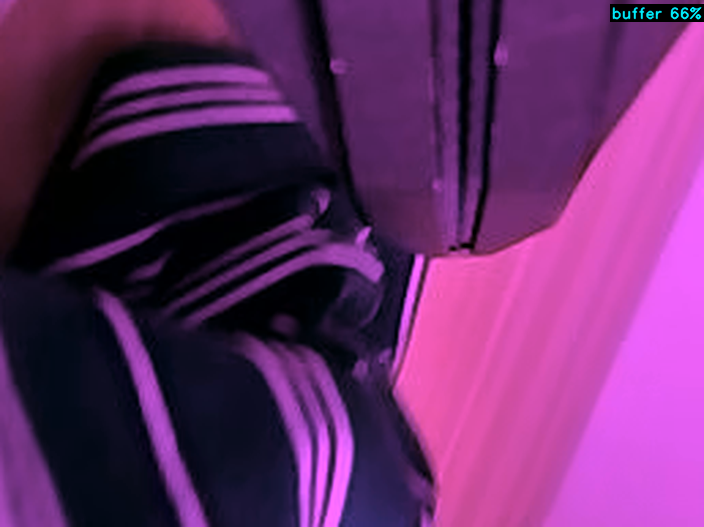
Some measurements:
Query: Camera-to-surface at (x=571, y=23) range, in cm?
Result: 6.1
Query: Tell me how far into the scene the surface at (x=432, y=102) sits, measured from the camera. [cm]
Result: 6.8
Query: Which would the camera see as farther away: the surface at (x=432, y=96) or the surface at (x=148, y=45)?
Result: surface at (x=148, y=45)
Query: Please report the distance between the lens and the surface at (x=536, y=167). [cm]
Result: 7.3
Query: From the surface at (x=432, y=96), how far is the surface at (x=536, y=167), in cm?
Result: 1.2
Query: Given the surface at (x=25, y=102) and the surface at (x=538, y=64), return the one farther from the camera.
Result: surface at (x=25, y=102)
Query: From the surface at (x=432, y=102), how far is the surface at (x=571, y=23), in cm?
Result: 1.3
